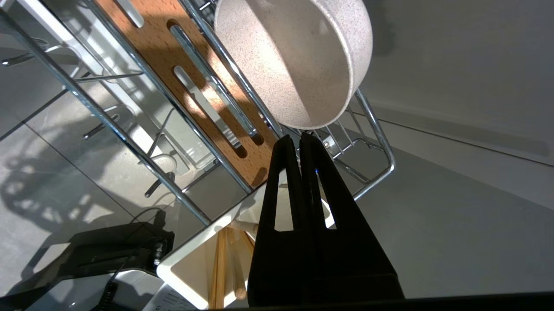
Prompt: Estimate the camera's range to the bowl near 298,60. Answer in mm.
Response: 237 millimetres.

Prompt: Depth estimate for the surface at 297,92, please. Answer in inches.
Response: 9.8 inches.

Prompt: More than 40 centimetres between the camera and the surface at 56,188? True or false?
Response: True.

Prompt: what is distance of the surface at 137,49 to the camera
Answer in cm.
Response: 19.9 centimetres.

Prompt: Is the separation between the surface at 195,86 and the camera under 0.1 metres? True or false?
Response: False.

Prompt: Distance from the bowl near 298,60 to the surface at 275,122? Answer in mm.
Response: 56 millimetres.

